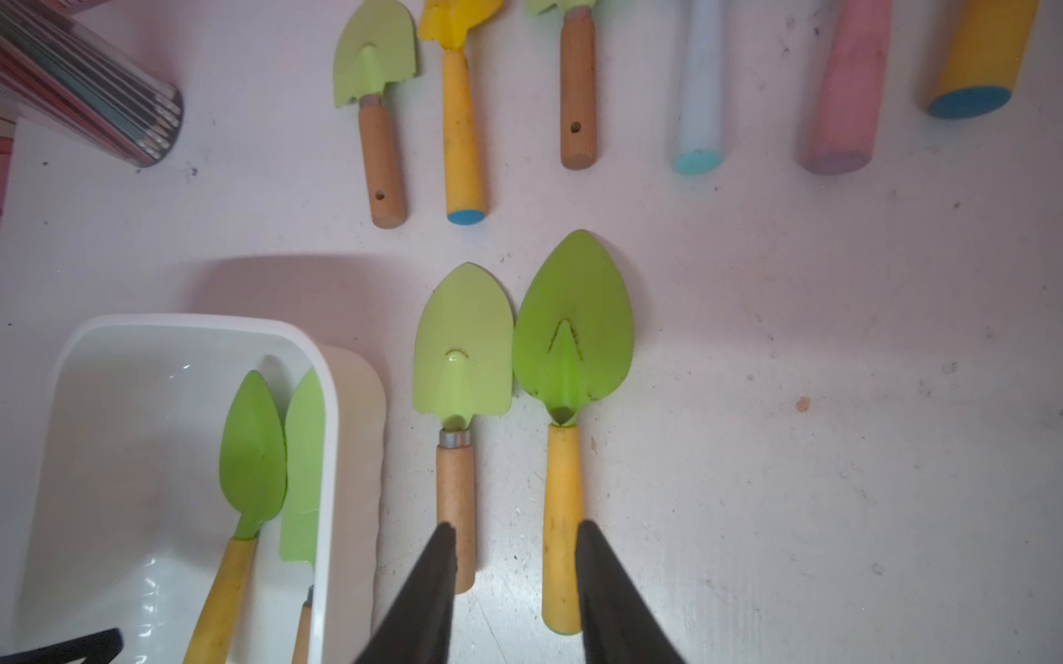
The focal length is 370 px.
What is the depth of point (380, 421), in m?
0.245
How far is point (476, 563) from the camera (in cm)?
23.6
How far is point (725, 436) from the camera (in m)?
0.203
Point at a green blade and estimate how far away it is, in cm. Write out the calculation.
Location: (573, 335)
Edge pixels: (518, 380), (623, 283)
Size in pixels = sqrt((623 - 518)^2 + (380 - 283)^2) = 143 px
Real size ≈ 8.0 cm
Distance = focal length * real size / size in pixels = 370 * 8.0 / 143 = 20.7 cm
